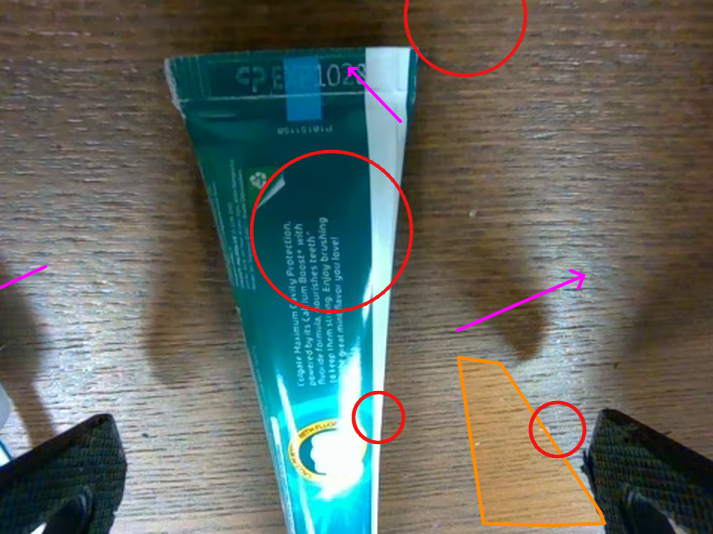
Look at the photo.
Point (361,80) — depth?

69 millimetres

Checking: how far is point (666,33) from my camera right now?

74 millimetres

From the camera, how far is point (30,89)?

76 millimetres

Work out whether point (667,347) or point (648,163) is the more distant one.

point (667,347)

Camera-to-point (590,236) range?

92 millimetres

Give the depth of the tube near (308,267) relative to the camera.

77 millimetres

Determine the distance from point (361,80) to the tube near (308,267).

29 millimetres

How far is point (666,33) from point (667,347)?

67 millimetres

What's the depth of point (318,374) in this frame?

84 millimetres

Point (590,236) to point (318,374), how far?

58 millimetres

